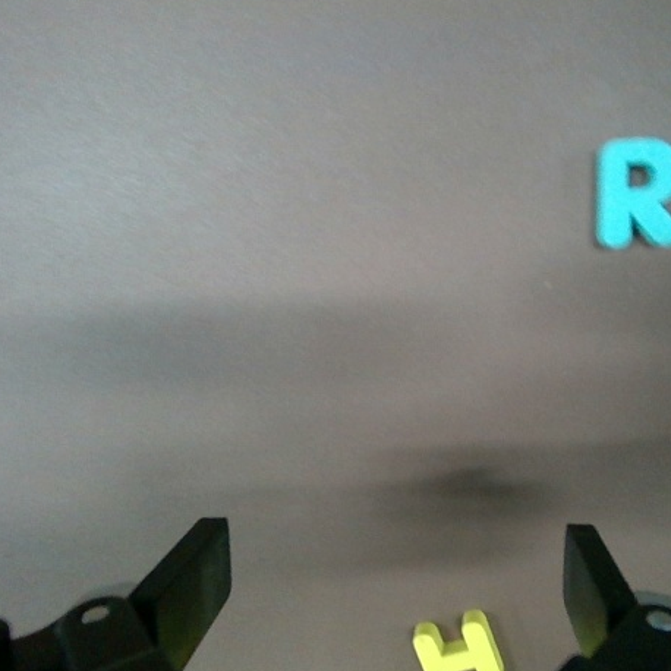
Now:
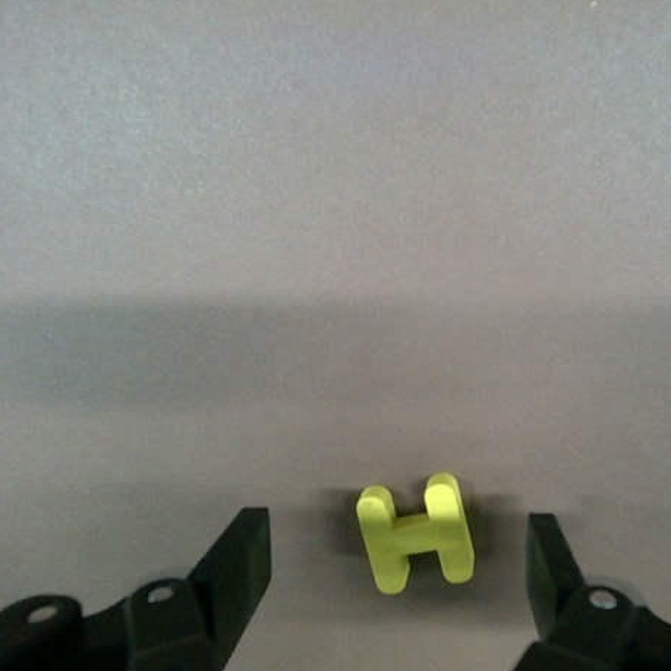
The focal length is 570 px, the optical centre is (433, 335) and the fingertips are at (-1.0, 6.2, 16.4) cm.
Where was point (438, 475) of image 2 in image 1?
[471, 612]
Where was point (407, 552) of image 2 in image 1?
out of view
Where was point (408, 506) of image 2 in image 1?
[450, 635]
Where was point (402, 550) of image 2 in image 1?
[448, 669]
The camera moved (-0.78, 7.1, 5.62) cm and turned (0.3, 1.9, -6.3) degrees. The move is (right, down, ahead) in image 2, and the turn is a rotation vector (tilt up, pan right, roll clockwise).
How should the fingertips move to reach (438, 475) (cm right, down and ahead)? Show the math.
Same point in image 1: (471, 612)
Lens distortion: small
Corrected for the turn = (471, 612) rotated by (-0.3, -1.9, 6.3) degrees = (421, 617)
Shift in y = 617 - 475 = 142 px
Pixels from centre = 617 - 335 = 282 px
Depth = (focal length × move down - pixels from centre × move ahead) / shift = (570 × 7.1 - 282 × 5.62) / 142 = (4047 - 1584.84) / 142 = 2462.16 / 142 = 17.3 cm
Right of the camera = (x - centre x) × depth / focal length = (438 - 433) × 17.3 / 570 = 0.2 cm
Down from the camera = (y - centre y) × depth / focal length = (475 - 335) × 17.3 / 570 = 4.2 cm
Offset = (right, down, depth) - fingertips = (0.2, 4.2, 17.3) - (-1.0, 6.2, 16.4) = (1.2, -2.0, 0.9) cm
Between the fingers? no
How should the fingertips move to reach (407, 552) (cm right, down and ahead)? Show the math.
Same point in image 1: out of view, so can't triangulate
Estimated depth ≈ 16.4 cm
Right of the camera = (x - centre x) × depth / focal length = (407 - 433) × 16.4 / 570 = -0.7 cm
Down from the camera = (y - centre y) × depth / focal length = (552 - 335) × 16.4 / 570 = 6.2 cm
Offset = (right, down, depth) - fingertips = (-0.7, 6.2, 16.4) - (-1.0, 6.2, 16.4) = (0.3, 0.0, 0.0) cm
Between the fingers? yes
